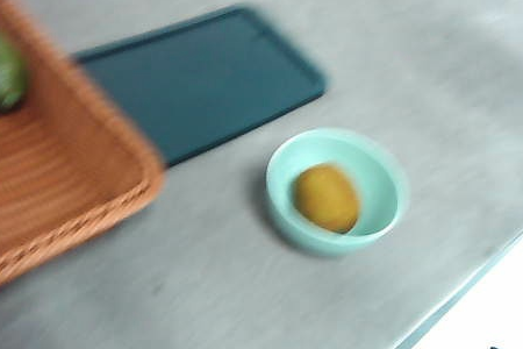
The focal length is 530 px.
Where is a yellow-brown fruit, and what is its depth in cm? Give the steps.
Location: (327, 197)
Edges: (294, 198), (358, 198)
Span in the image = 358 - 294 = 64 px
Actual span ≈ 5.6 cm
Distance from the camera = focal length * actual span / span in the image = 530 * 5.6 / 64 = 46.4 cm
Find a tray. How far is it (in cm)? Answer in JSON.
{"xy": [201, 80], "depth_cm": 55.8}
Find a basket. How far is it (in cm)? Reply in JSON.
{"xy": [15, 215], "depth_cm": 41.2}
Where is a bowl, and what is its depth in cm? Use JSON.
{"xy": [380, 185], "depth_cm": 48.9}
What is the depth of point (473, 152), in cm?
60.2
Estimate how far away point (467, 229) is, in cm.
53.1
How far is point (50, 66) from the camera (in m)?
0.44
